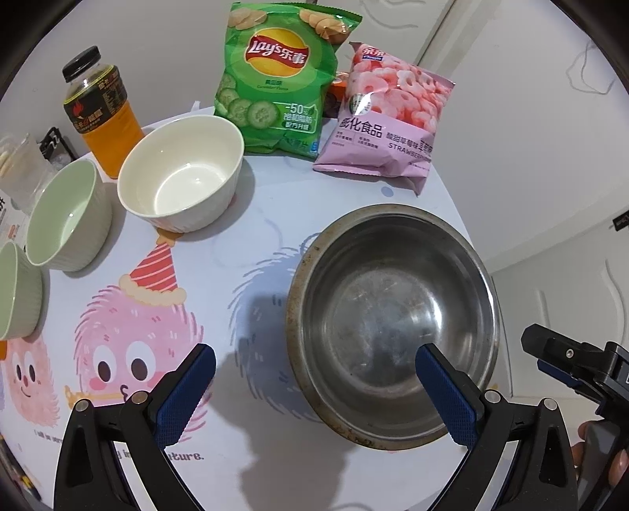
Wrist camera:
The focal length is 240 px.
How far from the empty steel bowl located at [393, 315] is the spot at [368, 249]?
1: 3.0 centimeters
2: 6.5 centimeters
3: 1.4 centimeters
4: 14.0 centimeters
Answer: 2
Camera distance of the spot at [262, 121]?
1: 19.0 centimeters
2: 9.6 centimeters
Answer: 1
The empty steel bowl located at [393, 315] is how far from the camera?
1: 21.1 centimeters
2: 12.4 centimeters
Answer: 1
